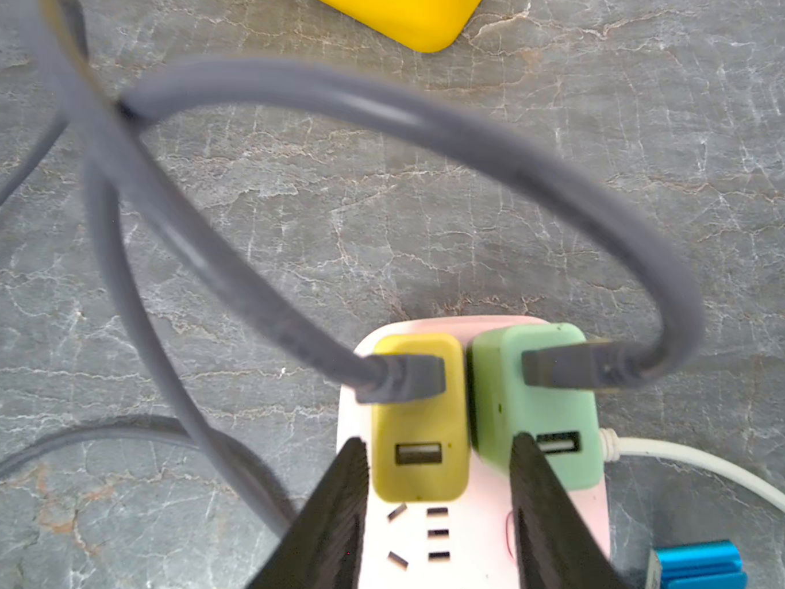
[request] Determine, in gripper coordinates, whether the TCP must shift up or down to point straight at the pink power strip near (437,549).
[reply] Move the gripper down.
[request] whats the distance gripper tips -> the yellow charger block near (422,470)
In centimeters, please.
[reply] Roughly 0.8 centimeters.
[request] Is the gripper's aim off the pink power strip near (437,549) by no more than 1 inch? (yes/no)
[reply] No
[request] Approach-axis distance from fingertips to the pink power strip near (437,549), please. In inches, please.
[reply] Around 0.4 inches forward.
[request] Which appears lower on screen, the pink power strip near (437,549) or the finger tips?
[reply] The pink power strip near (437,549) is lower in the image.
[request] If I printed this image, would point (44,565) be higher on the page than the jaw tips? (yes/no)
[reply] No.
